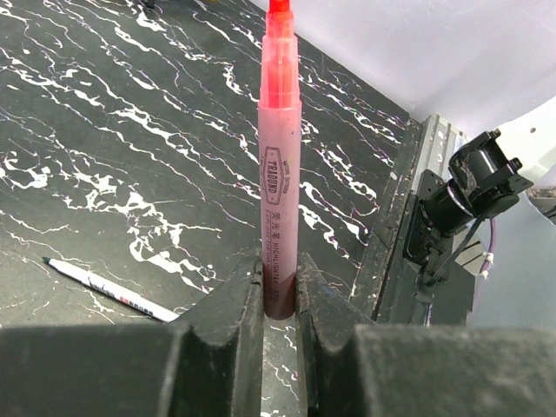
[request] How far from the camera would you say the pink pen at pixel x=279, y=174 is?
1: 203 millimeters
2: 99 millimeters
[reply] 2
[request] Depth check: which is nearer the camera, the surface at x=145, y=256 or the surface at x=428, y=93?
1: the surface at x=145, y=256
2: the surface at x=428, y=93
[reply] 1
[request] Which one is less deep in the scene, the surface at x=247, y=85 or the surface at x=195, y=300?
1: the surface at x=247, y=85
2: the surface at x=195, y=300
[reply] 2
[request] Tell which is farther away: the surface at x=473, y=316 or the surface at x=358, y=46.
1: the surface at x=358, y=46
2: the surface at x=473, y=316
[reply] 1
[request] How far is the surface at x=474, y=305 from me, looking through this camera?
1: 253 millimeters
2: 487 millimeters
[reply] 2
[request] dist the surface at x=195, y=300 to the surface at x=473, y=316?
1: 2760 millimeters
2: 706 millimeters
3: 1396 millimeters
4: 357 millimeters
[reply] 4
